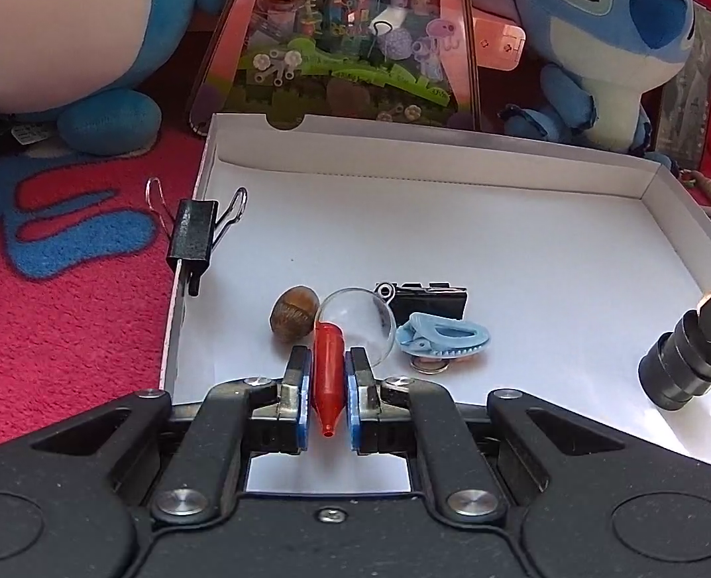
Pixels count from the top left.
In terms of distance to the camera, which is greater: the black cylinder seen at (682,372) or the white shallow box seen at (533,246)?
The white shallow box
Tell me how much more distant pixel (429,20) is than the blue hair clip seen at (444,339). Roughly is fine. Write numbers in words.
Sixty-one millimetres
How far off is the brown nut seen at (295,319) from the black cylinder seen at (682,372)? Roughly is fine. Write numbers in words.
One hundred sixty-eight millimetres
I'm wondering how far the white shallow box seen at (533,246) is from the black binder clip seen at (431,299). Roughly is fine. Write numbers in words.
Ninety-five millimetres
